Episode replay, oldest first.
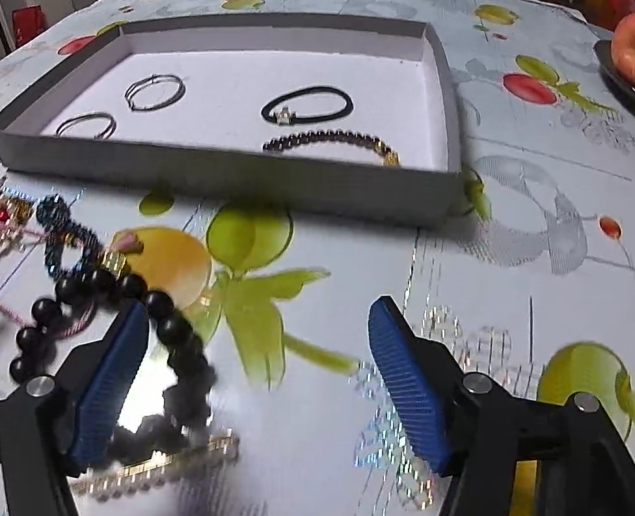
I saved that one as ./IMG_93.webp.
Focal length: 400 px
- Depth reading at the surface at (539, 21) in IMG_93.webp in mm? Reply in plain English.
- The estimated depth of the surface at (539, 21) in IMG_93.webp from the camera is 413 mm.
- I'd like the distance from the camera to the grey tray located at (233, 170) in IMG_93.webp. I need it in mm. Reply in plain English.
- The camera sees the grey tray located at (233, 170) in IMG_93.webp at a depth of 180 mm.
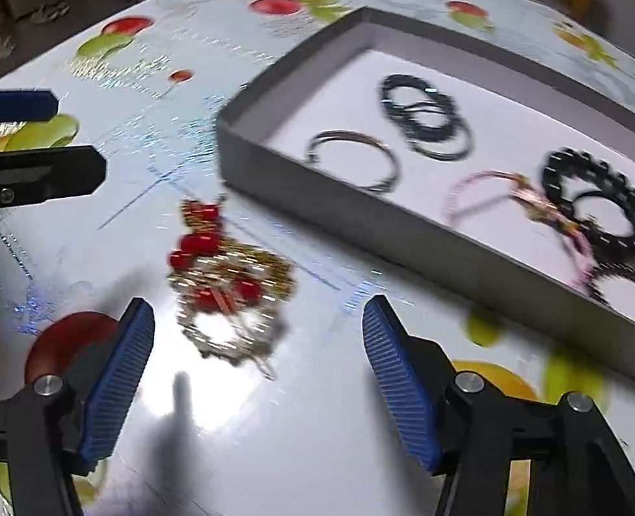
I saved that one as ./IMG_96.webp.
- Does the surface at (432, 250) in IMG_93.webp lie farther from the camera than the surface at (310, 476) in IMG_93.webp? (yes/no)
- Yes.
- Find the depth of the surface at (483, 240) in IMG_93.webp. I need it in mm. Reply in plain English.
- In camera coordinates, the surface at (483, 240) in IMG_93.webp has a depth of 187 mm.
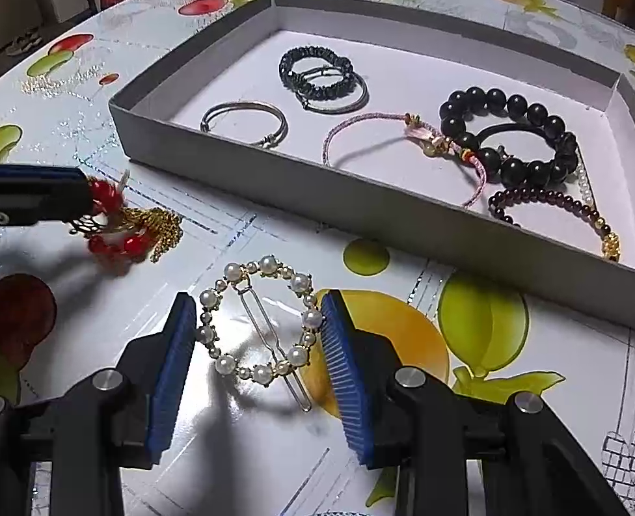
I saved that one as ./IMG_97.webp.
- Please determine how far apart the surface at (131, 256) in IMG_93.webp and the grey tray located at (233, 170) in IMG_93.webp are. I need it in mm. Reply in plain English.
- The segment joining the surface at (131, 256) in IMG_93.webp and the grey tray located at (233, 170) in IMG_93.webp has a length of 65 mm.
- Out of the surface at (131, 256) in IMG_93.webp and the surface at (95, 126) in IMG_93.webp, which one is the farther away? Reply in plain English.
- Between the surface at (131, 256) in IMG_93.webp and the surface at (95, 126) in IMG_93.webp, the greater distance from the camera belongs to the surface at (95, 126) in IMG_93.webp.
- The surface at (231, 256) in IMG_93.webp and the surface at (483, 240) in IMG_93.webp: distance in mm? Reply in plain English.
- The estimated distance from the surface at (483, 240) in IMG_93.webp to the surface at (231, 256) in IMG_93.webp is 122 mm.
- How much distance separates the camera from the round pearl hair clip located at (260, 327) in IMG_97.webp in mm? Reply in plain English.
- Seen from the camera, the round pearl hair clip located at (260, 327) in IMG_97.webp lies at a depth of 147 mm.
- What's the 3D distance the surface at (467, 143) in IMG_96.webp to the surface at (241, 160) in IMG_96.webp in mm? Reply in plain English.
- A string stretched from the surface at (467, 143) in IMG_96.webp to the surface at (241, 160) in IMG_96.webp would measure 140 mm.
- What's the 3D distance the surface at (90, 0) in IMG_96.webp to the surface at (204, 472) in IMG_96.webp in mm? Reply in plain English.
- The real-world distance between the surface at (90, 0) in IMG_96.webp and the surface at (204, 472) in IMG_96.webp is approximately 3346 mm.
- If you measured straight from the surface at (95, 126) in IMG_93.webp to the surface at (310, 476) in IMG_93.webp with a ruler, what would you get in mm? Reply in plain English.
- Straight-line distance, the surface at (95, 126) in IMG_93.webp to the surface at (310, 476) in IMG_93.webp: 261 mm.
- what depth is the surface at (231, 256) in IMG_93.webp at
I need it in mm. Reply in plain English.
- The distance from the camera to the surface at (231, 256) in IMG_93.webp is 180 mm.
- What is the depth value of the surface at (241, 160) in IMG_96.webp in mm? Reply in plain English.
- Relative to the camera, the surface at (241, 160) in IMG_96.webp sits at a depth of 172 mm.
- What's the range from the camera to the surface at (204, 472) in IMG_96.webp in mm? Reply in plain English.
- The image puts the surface at (204, 472) in IMG_96.webp at a depth of 120 mm.
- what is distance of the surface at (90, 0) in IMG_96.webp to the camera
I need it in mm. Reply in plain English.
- The image puts the surface at (90, 0) in IMG_96.webp at a depth of 2219 mm.
